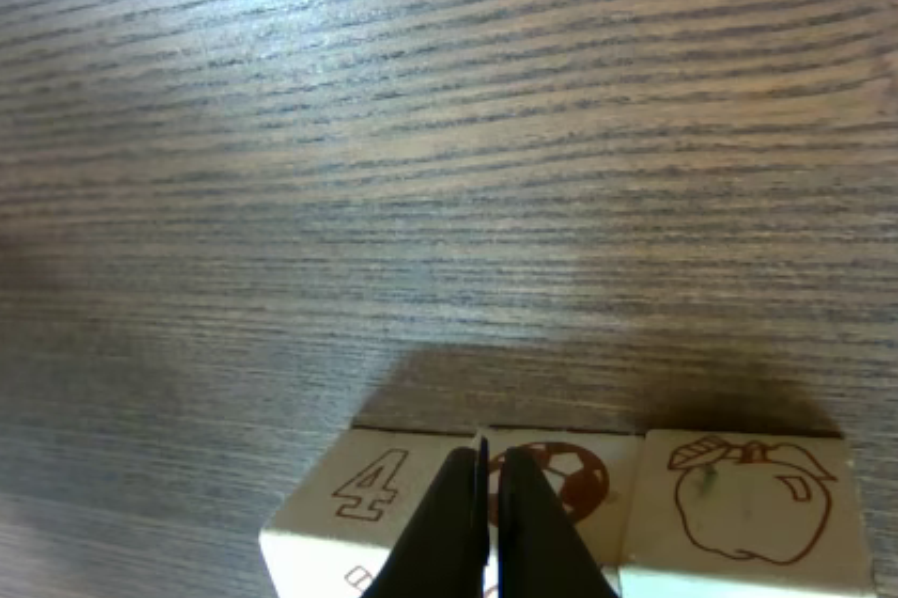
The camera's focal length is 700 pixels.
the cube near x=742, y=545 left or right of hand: right
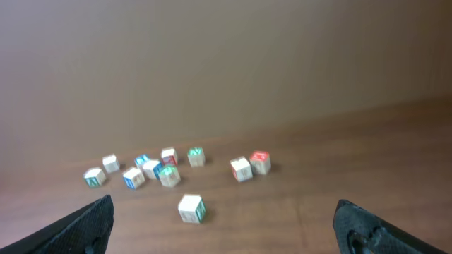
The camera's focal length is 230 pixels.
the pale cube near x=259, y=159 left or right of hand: right
